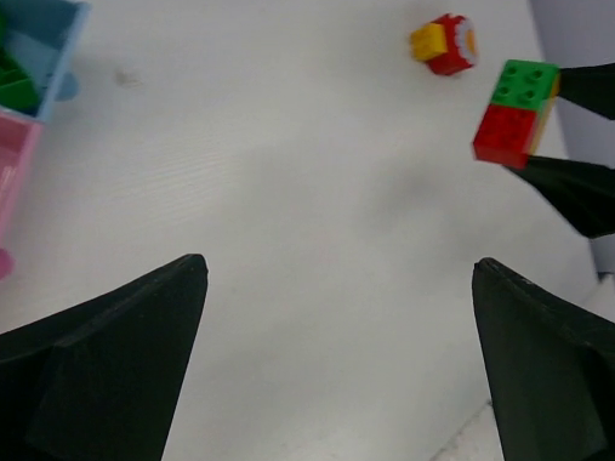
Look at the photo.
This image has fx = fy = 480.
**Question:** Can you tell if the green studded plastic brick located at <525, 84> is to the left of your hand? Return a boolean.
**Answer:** False

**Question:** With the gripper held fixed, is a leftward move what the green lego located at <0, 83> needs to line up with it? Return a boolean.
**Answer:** False

